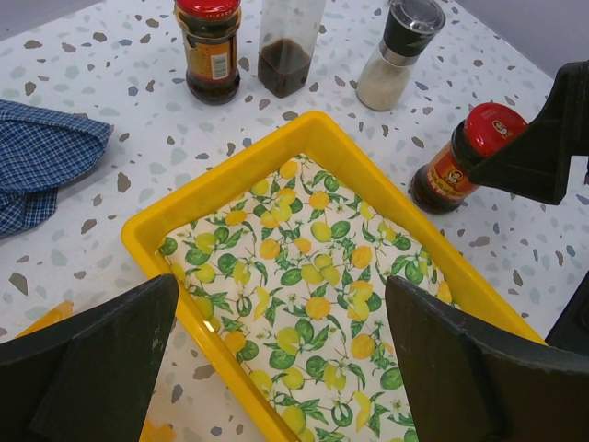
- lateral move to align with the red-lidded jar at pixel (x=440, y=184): right by 16 centimeters
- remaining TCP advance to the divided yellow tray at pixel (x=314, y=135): 27 centimeters
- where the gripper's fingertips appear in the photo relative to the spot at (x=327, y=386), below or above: above
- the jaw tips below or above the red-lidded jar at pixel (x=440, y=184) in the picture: below
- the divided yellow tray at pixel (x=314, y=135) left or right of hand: right
